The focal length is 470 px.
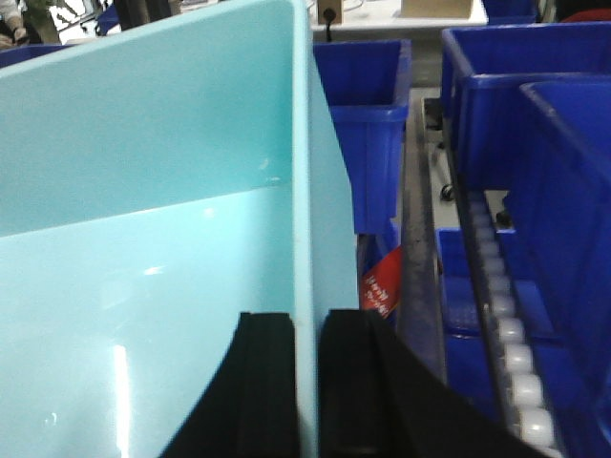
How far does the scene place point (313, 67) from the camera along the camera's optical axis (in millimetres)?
209

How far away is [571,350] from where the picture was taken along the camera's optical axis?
17.49 inches

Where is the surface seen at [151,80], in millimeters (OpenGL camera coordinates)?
(-72, 62, -223)

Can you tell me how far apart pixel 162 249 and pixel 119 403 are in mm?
76

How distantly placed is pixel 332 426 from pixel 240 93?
16.6 cm

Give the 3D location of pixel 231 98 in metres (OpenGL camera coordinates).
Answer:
(-0.034, 0.053, -0.217)

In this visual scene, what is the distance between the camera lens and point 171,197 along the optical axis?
25.4cm

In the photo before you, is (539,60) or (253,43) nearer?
(253,43)

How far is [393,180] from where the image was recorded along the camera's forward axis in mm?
606

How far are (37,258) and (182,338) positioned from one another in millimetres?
119

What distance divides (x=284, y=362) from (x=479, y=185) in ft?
2.203

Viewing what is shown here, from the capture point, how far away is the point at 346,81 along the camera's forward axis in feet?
3.142

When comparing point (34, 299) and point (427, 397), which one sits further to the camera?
point (34, 299)

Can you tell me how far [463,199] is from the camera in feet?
2.260

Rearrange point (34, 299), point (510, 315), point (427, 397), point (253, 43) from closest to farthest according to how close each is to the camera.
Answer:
point (427, 397)
point (253, 43)
point (34, 299)
point (510, 315)

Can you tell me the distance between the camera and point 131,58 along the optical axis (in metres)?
0.220

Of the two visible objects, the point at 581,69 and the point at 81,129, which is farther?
the point at 581,69

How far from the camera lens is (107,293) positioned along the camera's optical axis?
25.1 centimetres

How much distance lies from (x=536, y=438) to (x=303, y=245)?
34.8 centimetres

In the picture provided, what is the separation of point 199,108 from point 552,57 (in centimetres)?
91.9

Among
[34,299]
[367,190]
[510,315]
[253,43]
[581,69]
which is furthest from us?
[581,69]

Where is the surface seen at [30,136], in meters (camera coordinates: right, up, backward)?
(-0.148, 0.041, -0.256)

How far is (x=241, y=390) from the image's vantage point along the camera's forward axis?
0.086 metres
